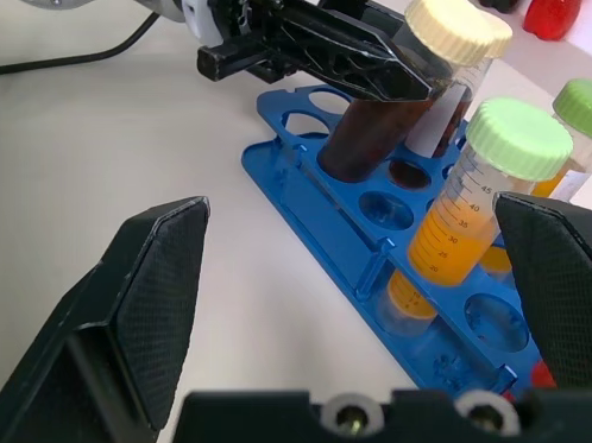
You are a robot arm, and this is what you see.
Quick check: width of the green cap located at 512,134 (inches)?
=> 1.2
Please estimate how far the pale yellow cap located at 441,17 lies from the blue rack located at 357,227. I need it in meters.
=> 0.095
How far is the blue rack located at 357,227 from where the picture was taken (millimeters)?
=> 214
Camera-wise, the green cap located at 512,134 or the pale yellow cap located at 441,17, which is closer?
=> green cap
